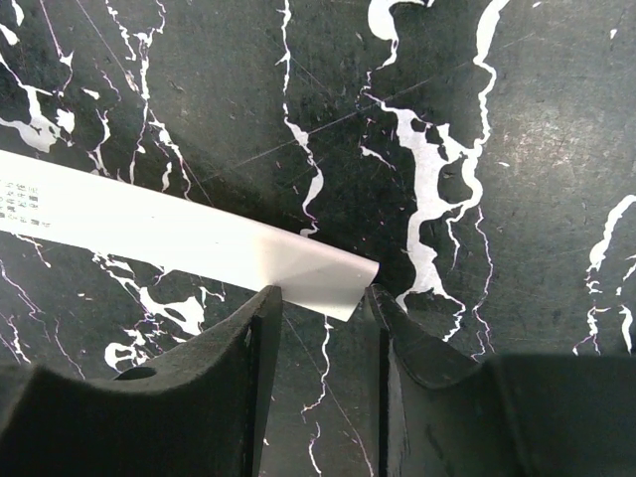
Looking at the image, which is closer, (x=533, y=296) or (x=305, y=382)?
(x=533, y=296)

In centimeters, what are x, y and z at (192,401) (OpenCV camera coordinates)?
(-1.8, 2.4, 6.4)

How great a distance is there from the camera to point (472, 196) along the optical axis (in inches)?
4.86

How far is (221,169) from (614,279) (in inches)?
5.01

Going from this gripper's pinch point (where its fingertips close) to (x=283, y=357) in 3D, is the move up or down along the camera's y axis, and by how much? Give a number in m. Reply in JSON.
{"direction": "down", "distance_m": 0.030}

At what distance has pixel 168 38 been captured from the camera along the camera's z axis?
0.121 m

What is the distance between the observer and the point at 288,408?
199mm

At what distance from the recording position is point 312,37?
0.111 m

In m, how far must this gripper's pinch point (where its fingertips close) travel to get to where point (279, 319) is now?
0.017

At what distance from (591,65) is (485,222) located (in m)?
0.048

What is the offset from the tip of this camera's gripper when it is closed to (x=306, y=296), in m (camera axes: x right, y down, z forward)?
(-0.005, 0.001, 0.000)

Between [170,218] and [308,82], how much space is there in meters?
0.056

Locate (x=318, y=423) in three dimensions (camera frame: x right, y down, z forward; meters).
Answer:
(0.000, 0.087, 0.200)

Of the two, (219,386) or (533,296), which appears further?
(533,296)

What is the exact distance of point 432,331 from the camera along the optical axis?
0.506 feet

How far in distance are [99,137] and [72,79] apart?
0.018 meters

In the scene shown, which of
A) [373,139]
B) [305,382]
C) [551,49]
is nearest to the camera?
[551,49]

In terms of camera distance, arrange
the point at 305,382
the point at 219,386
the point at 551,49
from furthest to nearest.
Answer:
1. the point at 305,382
2. the point at 551,49
3. the point at 219,386

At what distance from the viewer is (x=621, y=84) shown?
0.100 metres

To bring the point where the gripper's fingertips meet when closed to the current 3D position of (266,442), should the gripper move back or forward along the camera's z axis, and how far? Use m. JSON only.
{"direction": "forward", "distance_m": 0.069}

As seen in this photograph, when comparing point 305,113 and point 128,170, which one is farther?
point 128,170

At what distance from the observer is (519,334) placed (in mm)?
146

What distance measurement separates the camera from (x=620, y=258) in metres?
0.122

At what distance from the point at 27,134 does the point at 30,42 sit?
3.2 centimetres

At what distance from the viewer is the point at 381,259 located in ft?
0.469

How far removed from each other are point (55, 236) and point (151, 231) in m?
0.031

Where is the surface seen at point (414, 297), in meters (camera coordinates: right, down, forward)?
(0.034, 0.021, 0.148)
